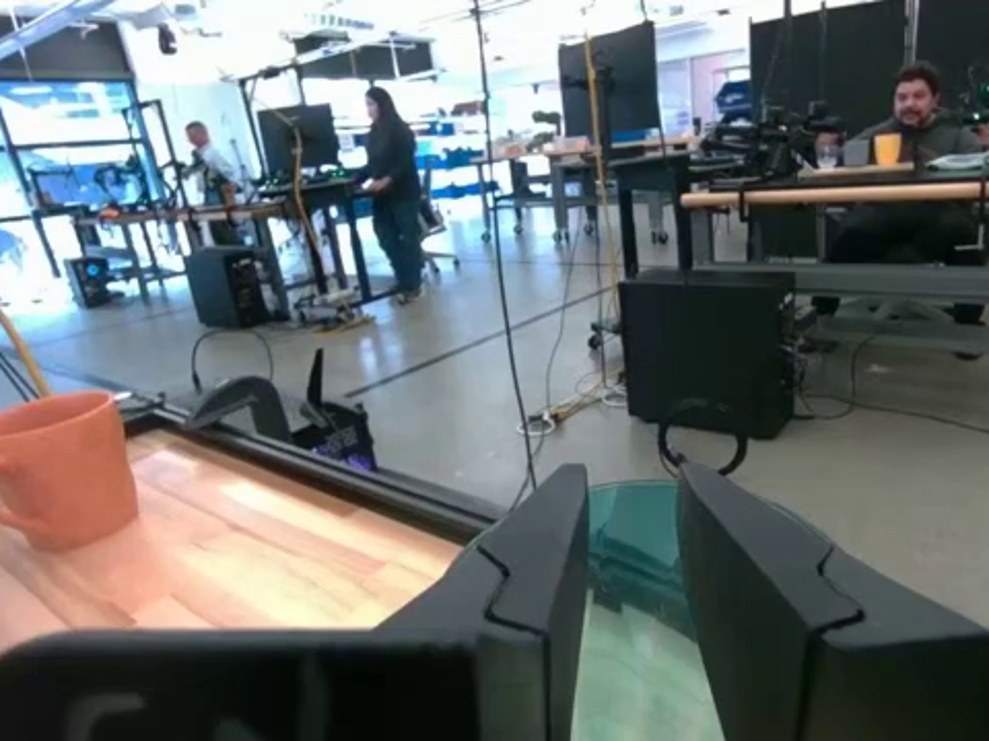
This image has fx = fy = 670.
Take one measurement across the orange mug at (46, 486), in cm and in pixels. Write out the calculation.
Physical size ≈ 11.2 cm
Opposite edges: (30, 403), (58, 548)
Size in pixels = sqrt((58 - 30)^2 + (548 - 403)^2) = 148 px
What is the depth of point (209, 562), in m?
0.457
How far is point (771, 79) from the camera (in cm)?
336.1
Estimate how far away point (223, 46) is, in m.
5.139
